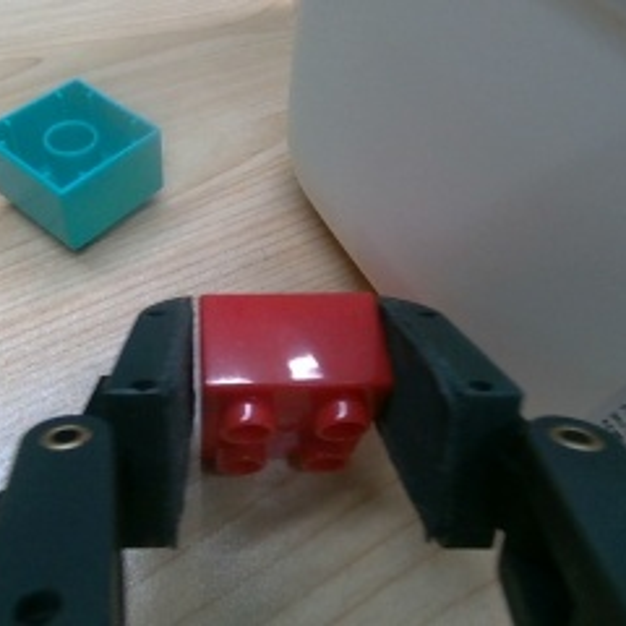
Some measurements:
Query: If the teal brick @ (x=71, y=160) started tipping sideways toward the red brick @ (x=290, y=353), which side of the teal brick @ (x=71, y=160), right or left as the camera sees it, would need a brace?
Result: right
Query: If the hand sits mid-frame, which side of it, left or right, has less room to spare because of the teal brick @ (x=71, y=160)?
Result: left
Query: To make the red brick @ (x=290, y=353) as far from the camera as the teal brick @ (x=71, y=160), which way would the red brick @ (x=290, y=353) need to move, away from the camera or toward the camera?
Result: away from the camera
